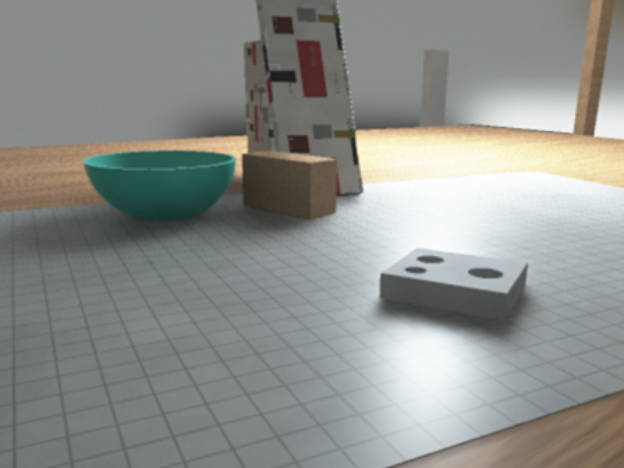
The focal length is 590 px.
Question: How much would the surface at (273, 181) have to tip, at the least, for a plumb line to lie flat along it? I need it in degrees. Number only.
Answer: 0

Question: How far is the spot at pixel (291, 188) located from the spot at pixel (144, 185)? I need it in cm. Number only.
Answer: 11.3

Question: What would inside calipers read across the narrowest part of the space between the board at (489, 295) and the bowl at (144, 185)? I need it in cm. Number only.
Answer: 17.5

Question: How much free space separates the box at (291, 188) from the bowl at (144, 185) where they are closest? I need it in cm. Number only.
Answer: 0.9

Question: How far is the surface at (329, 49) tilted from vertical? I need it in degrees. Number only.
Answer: 23

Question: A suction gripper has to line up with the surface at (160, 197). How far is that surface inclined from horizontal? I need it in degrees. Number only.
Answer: 61

